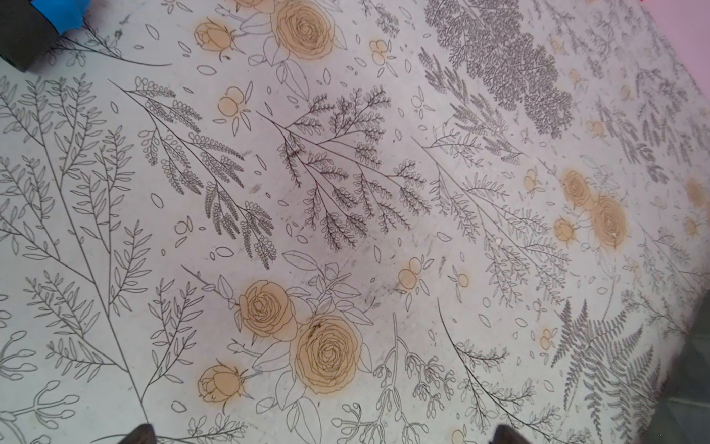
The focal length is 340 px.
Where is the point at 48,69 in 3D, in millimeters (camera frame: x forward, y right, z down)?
(154, -145, -67)

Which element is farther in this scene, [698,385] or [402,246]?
[698,385]

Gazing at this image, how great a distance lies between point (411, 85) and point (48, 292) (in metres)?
0.234

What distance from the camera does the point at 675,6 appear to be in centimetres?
41.9

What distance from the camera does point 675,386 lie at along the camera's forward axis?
11.00 inches

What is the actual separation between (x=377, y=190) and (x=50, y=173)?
16.7 centimetres

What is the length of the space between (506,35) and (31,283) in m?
0.349

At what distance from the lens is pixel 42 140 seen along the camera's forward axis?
0.147 m

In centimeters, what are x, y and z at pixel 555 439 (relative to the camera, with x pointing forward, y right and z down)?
(23.3, 13.6, 13.9)

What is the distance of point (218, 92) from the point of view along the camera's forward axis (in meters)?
0.186

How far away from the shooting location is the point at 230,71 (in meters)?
0.192

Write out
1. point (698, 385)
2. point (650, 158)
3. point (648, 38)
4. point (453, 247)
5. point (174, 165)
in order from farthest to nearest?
1. point (648, 38)
2. point (650, 158)
3. point (698, 385)
4. point (453, 247)
5. point (174, 165)

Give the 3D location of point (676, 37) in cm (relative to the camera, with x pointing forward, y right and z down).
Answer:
(42.9, 35.6, -19.0)

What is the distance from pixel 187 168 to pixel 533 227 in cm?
24.1

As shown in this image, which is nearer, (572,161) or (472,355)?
(472,355)

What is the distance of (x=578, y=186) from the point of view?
11.70 inches

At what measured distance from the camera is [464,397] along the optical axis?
21.1 cm

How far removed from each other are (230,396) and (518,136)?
26.3 centimetres

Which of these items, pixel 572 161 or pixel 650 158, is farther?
pixel 650 158

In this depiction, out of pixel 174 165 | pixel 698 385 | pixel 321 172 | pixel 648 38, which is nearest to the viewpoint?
pixel 174 165

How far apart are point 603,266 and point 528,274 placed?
0.273ft

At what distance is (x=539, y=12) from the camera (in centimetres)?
32.2

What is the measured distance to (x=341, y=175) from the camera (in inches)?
8.17
